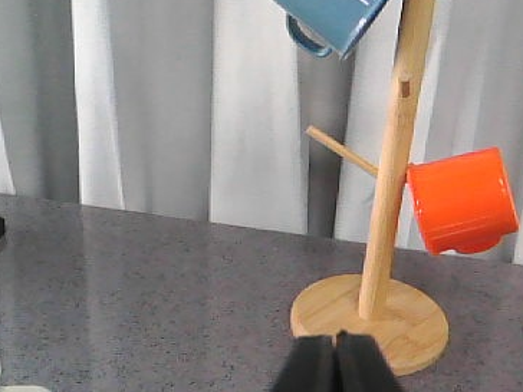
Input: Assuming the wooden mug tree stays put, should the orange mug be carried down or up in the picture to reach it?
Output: down
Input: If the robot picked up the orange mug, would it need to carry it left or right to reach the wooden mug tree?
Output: left
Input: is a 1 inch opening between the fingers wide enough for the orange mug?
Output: No.
